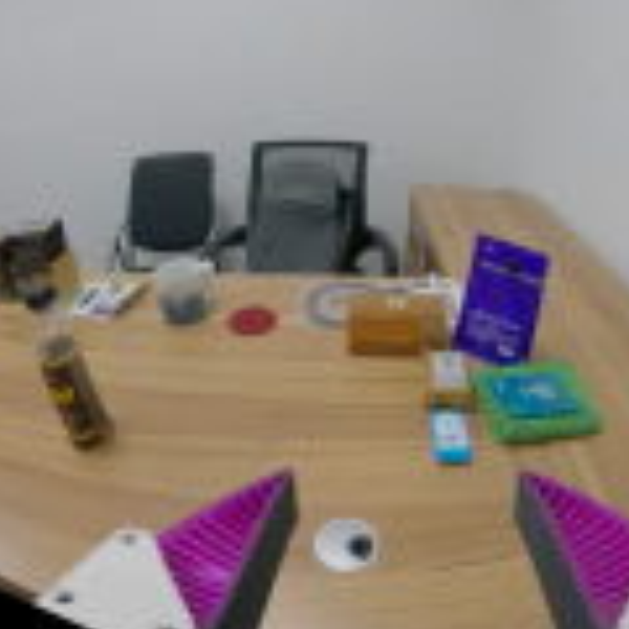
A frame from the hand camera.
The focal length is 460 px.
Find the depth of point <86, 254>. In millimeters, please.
2220 millimetres.
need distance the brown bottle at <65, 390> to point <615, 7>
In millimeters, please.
1484 millimetres.
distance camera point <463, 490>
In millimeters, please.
492 millimetres.
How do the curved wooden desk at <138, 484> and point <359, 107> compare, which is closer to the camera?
The curved wooden desk at <138, 484>.
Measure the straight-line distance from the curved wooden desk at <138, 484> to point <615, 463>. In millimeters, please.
615 millimetres.
